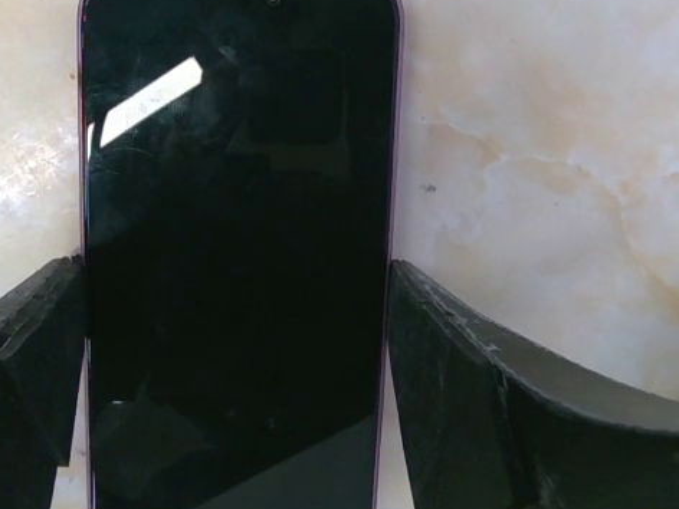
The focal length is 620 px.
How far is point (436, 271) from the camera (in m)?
0.153
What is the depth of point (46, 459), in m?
0.088
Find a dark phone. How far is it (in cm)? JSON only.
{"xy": [240, 200], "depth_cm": 14.6}
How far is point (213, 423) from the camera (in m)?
0.154
